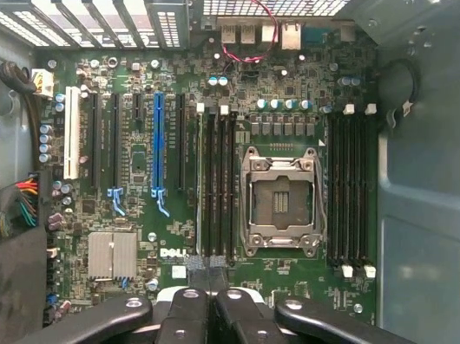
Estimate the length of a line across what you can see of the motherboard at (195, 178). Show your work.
Real size ≈ 30.7 cm
Endpoints: (53, 181), (376, 175)
Size in the image = √((376 − 53)² + (181 − 175)²) = 323 px
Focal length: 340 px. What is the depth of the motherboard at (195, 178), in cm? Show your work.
Distance = focal length × real size ÷ size in the image = 340 × 30.7 ÷ 323 = 32.3 cm
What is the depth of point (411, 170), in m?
0.28
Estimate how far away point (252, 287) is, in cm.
32.3
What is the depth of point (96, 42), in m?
0.31
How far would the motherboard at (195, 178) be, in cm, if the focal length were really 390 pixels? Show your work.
Distance = focal length × real size ÷ size in the image = 390 × 30.7 ÷ 323 = 37.1 cm
